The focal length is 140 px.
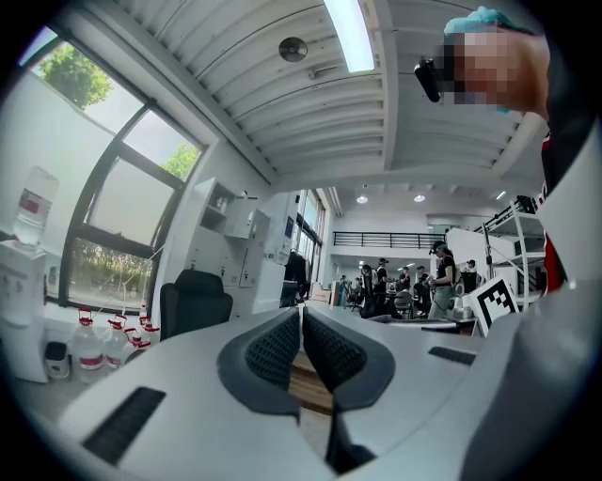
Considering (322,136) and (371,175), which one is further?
(371,175)

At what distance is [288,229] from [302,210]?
1.41 metres

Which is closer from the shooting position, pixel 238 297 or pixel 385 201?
pixel 238 297

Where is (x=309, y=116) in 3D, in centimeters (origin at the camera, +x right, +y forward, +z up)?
(10.4, 147.5, 153.7)

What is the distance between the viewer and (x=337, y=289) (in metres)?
5.17

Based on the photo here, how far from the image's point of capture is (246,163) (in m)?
2.05

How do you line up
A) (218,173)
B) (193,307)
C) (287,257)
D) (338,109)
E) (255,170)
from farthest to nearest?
(287,257) → (255,170) → (218,173) → (338,109) → (193,307)

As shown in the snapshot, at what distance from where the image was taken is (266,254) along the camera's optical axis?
189.9 centimetres

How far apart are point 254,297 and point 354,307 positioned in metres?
3.83

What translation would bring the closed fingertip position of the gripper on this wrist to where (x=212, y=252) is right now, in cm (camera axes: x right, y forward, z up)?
(-79.4, 101.9, -6.8)

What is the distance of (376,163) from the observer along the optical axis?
6.271 ft

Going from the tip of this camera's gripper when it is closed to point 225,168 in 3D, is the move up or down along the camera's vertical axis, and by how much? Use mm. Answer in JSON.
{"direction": "up", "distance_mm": 1002}

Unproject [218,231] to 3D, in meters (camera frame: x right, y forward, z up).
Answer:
(-0.828, 1.305, 0.069)

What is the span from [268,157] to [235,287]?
2.11 meters

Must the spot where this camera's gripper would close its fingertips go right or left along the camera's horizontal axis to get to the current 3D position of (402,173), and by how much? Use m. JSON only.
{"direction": "right", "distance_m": 1.466}

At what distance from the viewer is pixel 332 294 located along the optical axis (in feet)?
16.93

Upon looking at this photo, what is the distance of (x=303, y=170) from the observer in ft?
7.97

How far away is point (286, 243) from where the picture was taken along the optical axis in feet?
10.84

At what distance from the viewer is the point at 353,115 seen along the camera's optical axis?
134.9 cm

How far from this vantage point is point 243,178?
2011 mm

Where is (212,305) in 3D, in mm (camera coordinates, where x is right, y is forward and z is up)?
(-681, 921, -514)

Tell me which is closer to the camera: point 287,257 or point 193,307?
point 193,307

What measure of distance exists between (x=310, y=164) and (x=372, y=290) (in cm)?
228.3

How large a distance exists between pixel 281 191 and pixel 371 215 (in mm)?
4925

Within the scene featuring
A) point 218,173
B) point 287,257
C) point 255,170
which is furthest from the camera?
point 287,257

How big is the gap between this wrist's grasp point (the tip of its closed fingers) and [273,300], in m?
2.02

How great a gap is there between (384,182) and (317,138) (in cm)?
123.0
